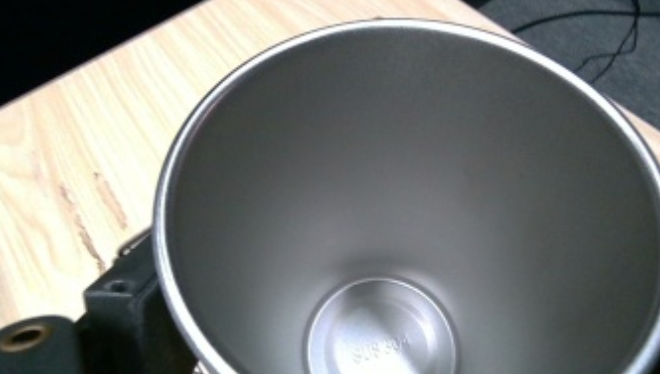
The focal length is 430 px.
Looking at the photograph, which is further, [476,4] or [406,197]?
[476,4]

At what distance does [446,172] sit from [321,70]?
0.036 metres

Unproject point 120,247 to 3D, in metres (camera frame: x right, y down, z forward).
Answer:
(-0.133, 0.039, 0.281)

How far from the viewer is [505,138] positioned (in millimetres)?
88

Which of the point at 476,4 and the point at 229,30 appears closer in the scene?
the point at 229,30

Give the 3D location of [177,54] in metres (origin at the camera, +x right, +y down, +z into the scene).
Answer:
(-0.126, -0.110, 0.368)

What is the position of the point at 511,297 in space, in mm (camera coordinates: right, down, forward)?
(40, 24, 93)

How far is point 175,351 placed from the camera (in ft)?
0.249

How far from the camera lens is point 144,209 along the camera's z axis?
0.295 metres

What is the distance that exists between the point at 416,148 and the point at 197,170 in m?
0.047

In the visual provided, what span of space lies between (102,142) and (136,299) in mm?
305

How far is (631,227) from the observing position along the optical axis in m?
0.069

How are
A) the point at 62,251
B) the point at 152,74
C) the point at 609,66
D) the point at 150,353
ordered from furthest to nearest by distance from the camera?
the point at 609,66
the point at 152,74
the point at 62,251
the point at 150,353

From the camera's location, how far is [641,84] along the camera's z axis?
108.3cm

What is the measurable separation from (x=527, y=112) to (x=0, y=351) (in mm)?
92

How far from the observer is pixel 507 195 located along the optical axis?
9.2 cm

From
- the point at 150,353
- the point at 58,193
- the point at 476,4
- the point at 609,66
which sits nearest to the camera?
the point at 150,353

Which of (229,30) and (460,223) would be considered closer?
(460,223)

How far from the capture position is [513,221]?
92 mm

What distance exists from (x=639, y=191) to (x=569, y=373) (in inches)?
1.27

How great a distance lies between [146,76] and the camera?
0.360m

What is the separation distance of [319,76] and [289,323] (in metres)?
0.059

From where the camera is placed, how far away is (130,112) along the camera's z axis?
1.123 feet
